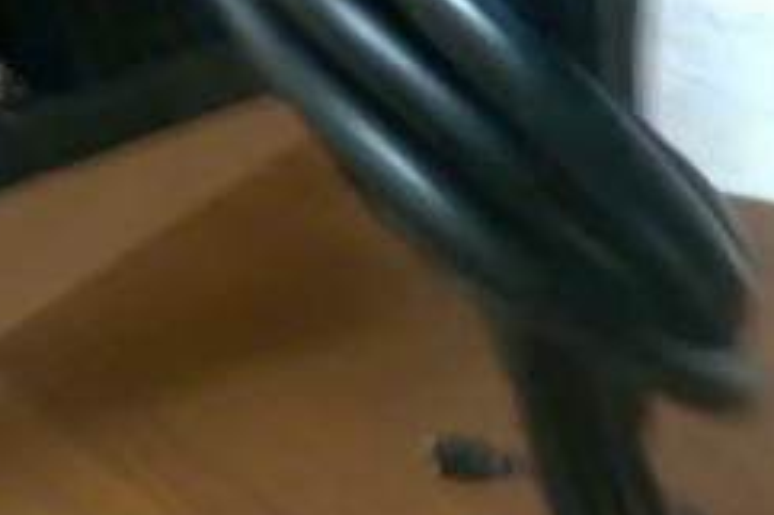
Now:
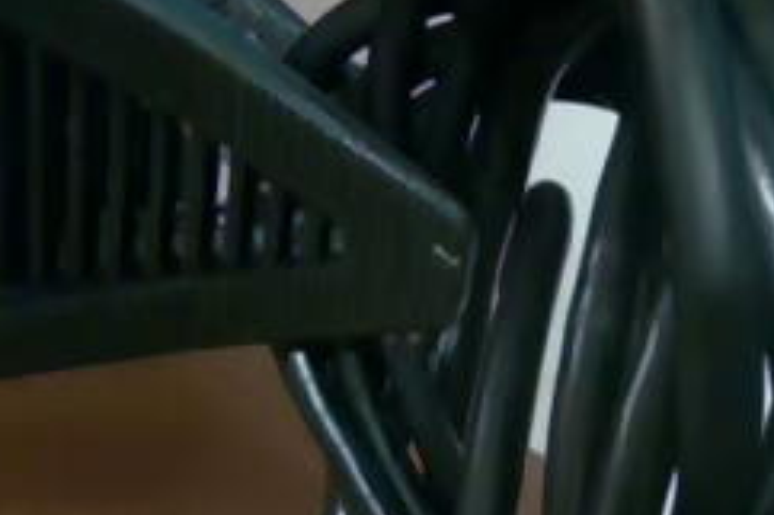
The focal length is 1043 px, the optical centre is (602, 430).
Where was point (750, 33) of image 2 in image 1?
moved
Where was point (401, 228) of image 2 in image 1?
moved
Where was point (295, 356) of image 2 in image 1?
moved
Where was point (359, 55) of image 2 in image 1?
moved
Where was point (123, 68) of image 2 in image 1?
moved
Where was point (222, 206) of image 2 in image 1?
moved
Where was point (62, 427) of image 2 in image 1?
[237, 304]
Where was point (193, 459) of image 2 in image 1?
[361, 295]
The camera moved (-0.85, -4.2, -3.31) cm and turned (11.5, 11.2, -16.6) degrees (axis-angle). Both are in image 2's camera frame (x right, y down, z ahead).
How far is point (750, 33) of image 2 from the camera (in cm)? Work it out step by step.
Match in image 1: it moved, so can't triangulate
Depth by eye ≈ 8.9 cm
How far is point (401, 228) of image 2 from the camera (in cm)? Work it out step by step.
Match in image 1: it moved, so can't triangulate
Depth by eye ≈ 12.0 cm
